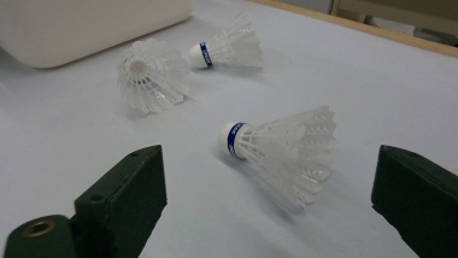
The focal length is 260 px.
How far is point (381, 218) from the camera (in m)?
0.164
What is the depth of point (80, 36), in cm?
29.0
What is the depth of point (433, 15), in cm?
112.6
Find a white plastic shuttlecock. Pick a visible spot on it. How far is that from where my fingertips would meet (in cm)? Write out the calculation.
Where the fingertips would meet: pixel (266, 157), depth ≈ 11.2 cm
White plastic shuttlecock: pixel (166, 71), depth ≈ 25.3 cm
Forward = object depth - fingertip depth = 25.3 - 11.2 = 14.1 cm
Right of the fingertips ≈ -8.5 cm
Down from the fingertips ≈ -7.4 cm
Distance = √(forward² + right² + down²) = √(14.1² + (-8.5)² + (-7.4)²) = 18.1 cm
